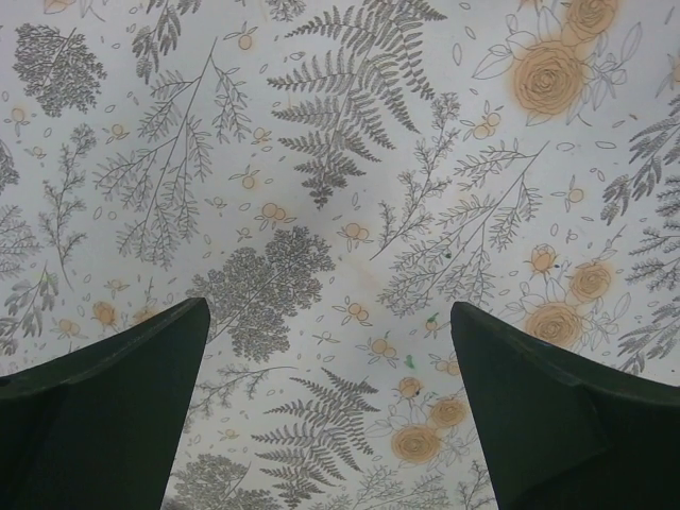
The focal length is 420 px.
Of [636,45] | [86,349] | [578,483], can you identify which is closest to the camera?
[578,483]

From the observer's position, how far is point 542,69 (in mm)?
252

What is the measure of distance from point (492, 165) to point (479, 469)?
255 mm

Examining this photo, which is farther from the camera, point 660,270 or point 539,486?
point 660,270

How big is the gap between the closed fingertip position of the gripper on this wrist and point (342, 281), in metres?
0.158

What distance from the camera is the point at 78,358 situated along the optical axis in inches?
3.53

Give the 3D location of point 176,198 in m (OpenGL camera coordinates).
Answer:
(-0.111, 0.043, -0.298)

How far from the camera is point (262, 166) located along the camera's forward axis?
0.285m

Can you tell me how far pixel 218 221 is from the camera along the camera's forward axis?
0.986 feet

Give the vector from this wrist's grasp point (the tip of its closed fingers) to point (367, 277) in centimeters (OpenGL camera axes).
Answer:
(2.7, 0.4, -15.6)

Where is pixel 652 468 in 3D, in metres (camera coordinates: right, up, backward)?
(0.045, -0.029, -0.058)

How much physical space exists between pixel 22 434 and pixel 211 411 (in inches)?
12.51

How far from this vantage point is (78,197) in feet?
0.996

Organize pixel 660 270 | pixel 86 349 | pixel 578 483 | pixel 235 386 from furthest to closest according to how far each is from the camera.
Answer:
pixel 235 386 > pixel 660 270 > pixel 86 349 > pixel 578 483

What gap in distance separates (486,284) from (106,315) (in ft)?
0.971

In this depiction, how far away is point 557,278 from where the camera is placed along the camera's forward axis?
0.294 meters

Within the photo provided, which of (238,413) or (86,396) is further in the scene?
(238,413)

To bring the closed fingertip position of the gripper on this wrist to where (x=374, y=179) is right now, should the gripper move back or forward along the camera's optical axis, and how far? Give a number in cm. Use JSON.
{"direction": "forward", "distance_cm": 13.2}

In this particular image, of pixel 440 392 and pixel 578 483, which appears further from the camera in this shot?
pixel 440 392

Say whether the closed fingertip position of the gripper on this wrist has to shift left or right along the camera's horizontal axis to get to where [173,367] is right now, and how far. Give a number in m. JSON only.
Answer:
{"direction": "left", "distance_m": 0.044}

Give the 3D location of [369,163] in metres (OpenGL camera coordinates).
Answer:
(0.025, 0.064, -0.279)

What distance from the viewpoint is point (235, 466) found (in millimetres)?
375

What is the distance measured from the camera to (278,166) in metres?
0.284

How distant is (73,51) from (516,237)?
322mm

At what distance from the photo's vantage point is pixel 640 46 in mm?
244

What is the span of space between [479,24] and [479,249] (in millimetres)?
141
